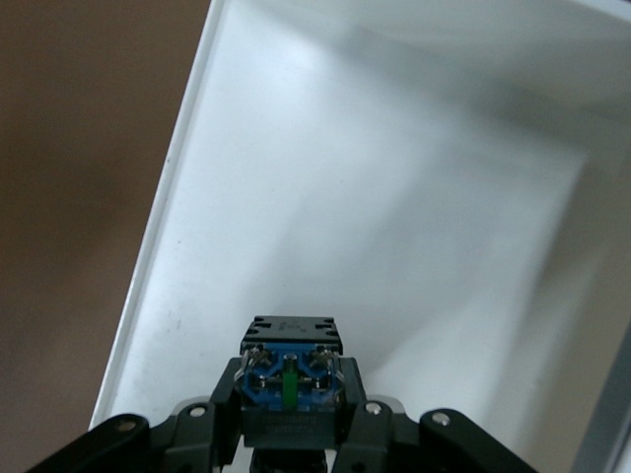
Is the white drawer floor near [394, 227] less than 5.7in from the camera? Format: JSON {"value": false}
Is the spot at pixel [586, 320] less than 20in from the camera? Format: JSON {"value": true}
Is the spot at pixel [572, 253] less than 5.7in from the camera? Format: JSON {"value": false}
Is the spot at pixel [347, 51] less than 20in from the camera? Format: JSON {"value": true}
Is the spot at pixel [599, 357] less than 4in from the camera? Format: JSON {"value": false}
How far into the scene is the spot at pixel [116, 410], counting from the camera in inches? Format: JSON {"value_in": 9.3}
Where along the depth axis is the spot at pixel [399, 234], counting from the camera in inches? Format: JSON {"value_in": 9.1}
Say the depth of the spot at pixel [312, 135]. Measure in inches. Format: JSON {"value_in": 8.8}
